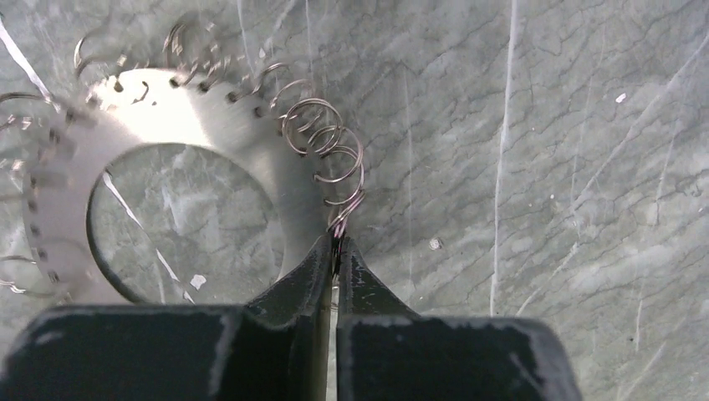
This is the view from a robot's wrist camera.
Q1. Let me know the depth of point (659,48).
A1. about 14.4 centimetres

